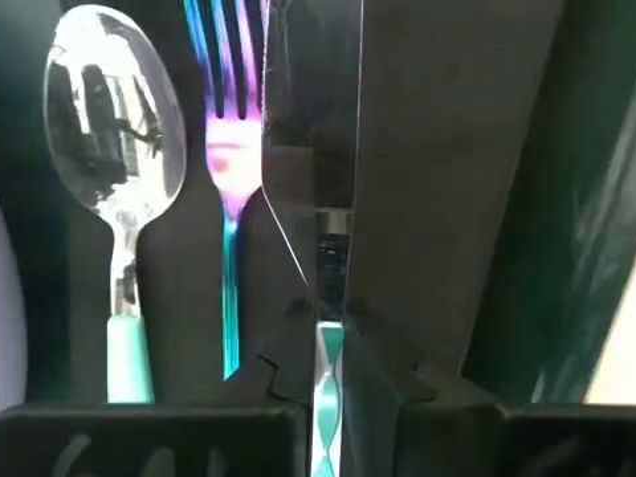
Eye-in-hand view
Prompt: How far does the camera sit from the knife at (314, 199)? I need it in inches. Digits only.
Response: 4.5

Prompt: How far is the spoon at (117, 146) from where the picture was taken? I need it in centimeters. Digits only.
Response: 11.5

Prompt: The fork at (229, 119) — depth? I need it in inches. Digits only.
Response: 4.4

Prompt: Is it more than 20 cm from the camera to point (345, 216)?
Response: no

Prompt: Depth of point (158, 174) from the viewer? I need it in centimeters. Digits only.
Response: 11.8

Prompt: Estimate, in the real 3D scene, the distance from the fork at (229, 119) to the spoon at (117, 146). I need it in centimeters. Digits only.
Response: 3.3

